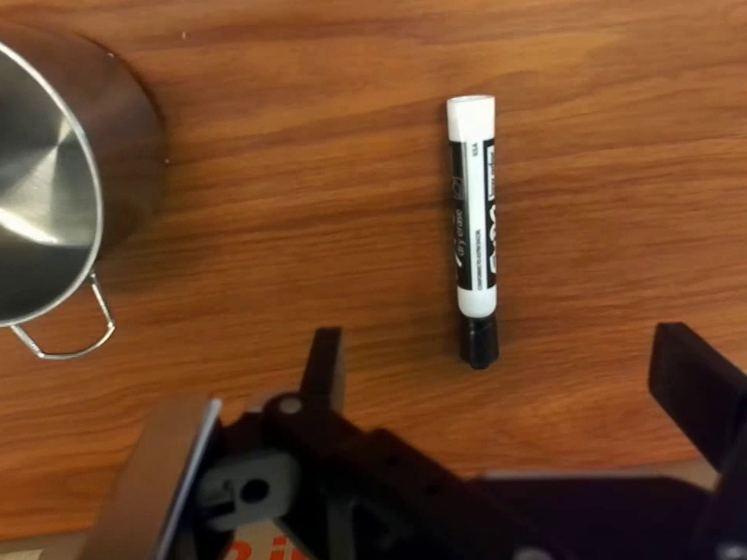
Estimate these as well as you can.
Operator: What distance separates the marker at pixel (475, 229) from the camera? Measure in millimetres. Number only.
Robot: 246
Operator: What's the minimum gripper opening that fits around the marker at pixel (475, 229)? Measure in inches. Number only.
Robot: 0.7
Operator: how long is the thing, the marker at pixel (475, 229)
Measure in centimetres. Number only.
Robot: 12.5
